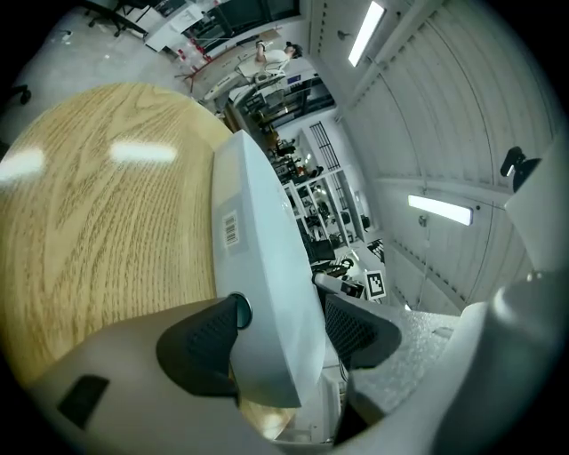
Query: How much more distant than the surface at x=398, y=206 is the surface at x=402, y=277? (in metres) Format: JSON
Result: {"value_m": 0.67}
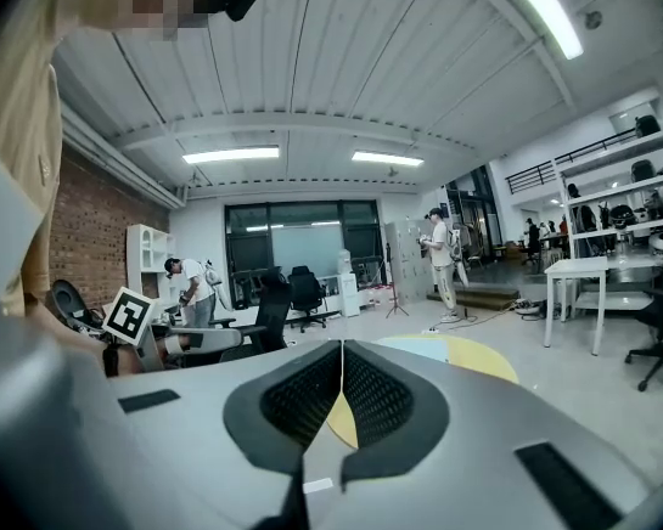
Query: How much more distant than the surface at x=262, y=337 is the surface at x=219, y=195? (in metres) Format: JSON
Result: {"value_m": 1.89}
